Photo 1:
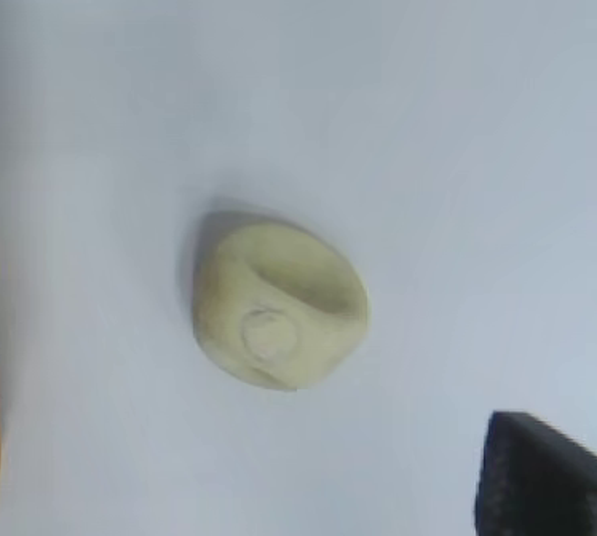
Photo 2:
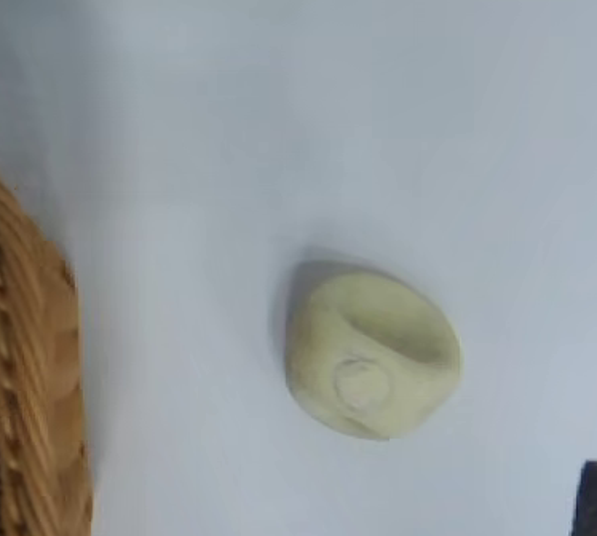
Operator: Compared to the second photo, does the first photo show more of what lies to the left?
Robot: no
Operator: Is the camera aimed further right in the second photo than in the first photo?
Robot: no
